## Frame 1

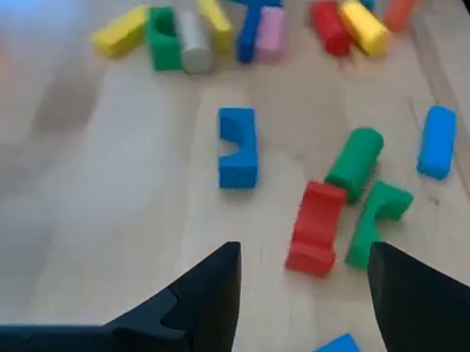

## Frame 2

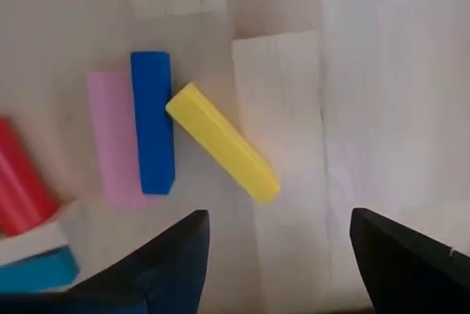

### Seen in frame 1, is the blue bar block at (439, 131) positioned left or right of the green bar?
right

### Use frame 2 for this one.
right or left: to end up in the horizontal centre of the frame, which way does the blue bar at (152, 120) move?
right

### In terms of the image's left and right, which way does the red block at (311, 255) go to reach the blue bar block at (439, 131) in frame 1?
right

